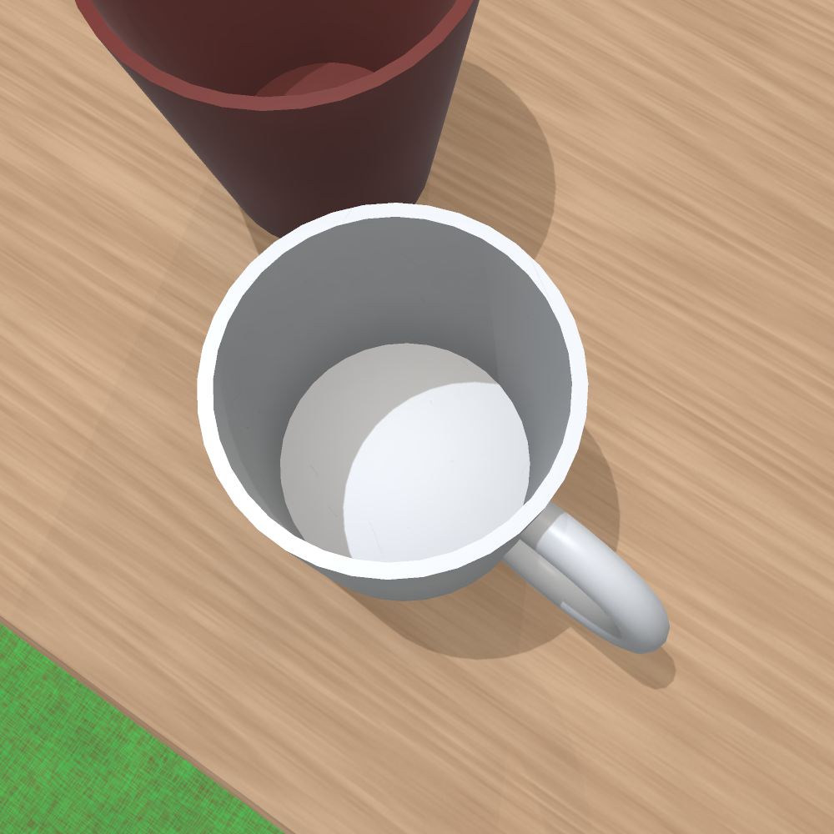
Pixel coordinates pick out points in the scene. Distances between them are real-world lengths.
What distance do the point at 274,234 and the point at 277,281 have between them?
85mm

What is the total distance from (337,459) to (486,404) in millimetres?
43

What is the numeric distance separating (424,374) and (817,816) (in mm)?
149

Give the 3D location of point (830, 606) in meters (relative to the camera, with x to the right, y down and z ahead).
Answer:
(0.108, 0.050, 0.239)

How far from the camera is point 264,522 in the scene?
0.541ft

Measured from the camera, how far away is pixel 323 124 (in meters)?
0.183

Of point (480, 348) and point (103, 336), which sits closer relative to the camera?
point (480, 348)

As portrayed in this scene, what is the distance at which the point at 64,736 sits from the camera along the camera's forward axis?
3.537ft

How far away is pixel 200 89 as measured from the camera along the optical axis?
17.6cm

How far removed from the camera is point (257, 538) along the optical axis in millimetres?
246

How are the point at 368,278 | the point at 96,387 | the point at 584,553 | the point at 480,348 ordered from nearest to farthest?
1. the point at 584,553
2. the point at 368,278
3. the point at 480,348
4. the point at 96,387

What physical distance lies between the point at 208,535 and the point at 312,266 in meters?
0.091

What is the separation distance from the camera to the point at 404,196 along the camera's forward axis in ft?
0.818

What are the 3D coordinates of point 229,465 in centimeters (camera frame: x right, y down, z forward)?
(-3.4, 0.9, 16.8)

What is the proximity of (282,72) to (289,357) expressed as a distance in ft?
0.343

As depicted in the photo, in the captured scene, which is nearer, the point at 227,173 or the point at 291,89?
the point at 227,173

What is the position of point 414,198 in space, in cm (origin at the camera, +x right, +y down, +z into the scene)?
(-0.1, -6.3, 26.3)

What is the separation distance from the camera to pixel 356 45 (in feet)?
0.880

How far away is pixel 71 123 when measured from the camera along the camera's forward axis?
27.7 cm

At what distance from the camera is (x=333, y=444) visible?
248mm

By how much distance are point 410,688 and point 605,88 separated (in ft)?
0.604

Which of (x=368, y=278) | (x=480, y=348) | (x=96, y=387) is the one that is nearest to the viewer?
(x=368, y=278)

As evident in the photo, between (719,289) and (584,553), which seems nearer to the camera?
(584,553)
